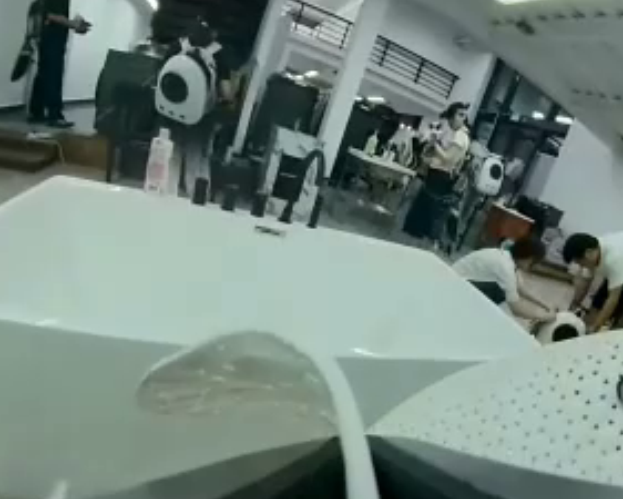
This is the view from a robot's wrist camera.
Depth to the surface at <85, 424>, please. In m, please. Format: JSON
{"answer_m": 0.6}
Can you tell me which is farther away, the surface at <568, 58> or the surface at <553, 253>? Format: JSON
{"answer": "surface at <553, 253>"}
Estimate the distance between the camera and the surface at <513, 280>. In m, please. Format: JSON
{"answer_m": 1.8}
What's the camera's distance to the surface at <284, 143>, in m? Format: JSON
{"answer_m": 3.1}
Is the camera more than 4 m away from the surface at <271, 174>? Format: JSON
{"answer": false}
